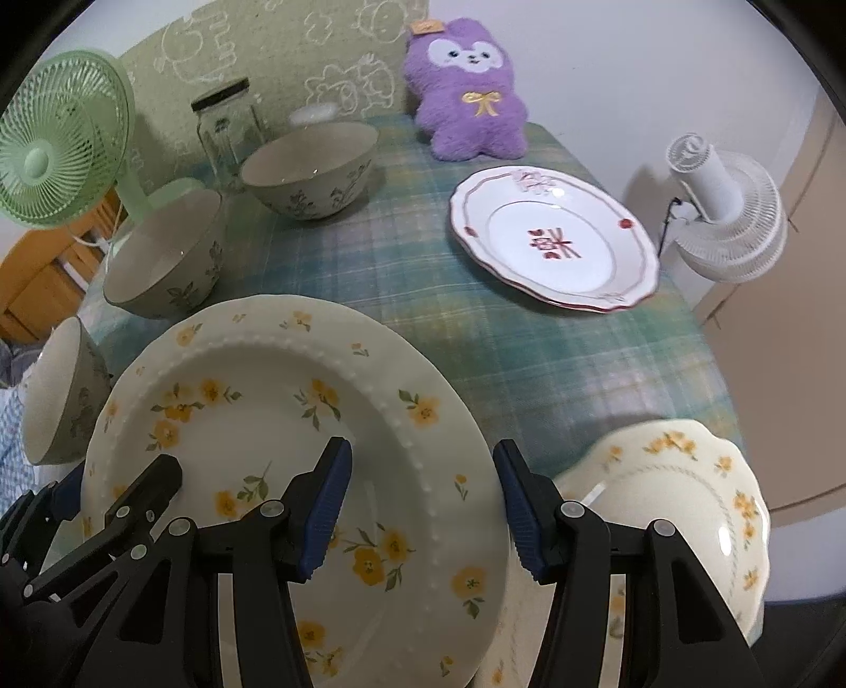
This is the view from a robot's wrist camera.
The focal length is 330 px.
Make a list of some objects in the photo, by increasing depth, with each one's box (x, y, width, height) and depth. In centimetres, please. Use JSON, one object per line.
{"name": "white floral bowl", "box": [103, 189, 123, 130], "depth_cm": 21.9}
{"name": "glass jar", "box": [191, 77, 78, 115], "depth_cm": 23.2}
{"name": "white plate with red rim", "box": [450, 166, 209, 146], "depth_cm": 24.7}
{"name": "white floral bowl", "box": [241, 122, 138, 98], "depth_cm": 26.4}

